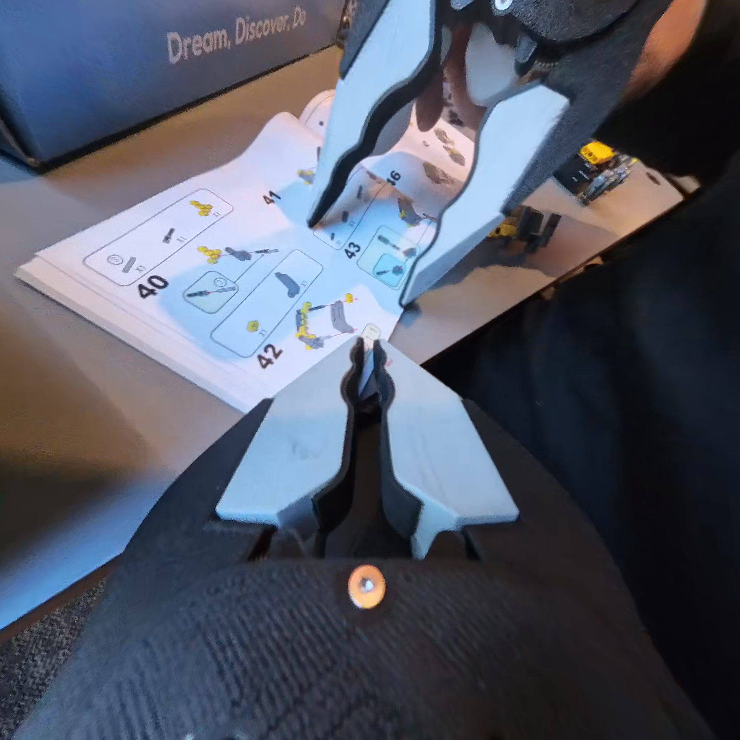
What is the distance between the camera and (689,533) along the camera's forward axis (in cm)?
10.9

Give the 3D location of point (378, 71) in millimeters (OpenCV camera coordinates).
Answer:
(3, -125, 130)

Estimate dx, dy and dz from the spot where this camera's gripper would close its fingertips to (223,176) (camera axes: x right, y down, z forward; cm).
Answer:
(-8.0, -9.1, 1.7)

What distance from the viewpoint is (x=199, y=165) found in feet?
0.553

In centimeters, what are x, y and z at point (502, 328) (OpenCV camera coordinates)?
(9.1, -2.8, 21.3)

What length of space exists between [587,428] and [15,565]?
0.691 feet

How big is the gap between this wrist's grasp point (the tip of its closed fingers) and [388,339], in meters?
0.018

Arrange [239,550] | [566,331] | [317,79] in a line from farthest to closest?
[317,79], [566,331], [239,550]

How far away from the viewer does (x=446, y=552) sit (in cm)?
5.7

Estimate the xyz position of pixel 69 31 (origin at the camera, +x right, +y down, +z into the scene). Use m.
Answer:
(-0.110, -0.124, 0.114)

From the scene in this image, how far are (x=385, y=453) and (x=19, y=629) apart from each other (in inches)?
4.40

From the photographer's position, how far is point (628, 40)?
0.333 ft

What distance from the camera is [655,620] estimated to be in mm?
110

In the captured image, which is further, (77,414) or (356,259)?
(356,259)

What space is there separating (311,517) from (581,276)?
0.229m

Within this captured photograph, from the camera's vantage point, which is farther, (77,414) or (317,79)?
(317,79)

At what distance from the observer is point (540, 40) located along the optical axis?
108 millimetres

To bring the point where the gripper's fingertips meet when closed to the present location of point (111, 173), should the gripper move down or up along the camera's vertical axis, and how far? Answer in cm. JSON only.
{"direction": "up", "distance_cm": 7.7}

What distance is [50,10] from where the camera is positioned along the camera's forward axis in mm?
106

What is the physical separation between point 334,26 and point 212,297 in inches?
12.80

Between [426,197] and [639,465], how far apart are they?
20.2 cm

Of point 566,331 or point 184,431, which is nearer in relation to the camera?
point 184,431

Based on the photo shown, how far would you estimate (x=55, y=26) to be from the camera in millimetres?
109

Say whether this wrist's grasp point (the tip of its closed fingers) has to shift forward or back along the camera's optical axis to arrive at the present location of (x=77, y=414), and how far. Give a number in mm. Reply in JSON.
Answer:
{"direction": "back", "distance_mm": 50}

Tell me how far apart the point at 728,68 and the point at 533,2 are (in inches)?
6.08

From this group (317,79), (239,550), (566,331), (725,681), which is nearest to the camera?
(239,550)

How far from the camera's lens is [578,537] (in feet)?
0.198
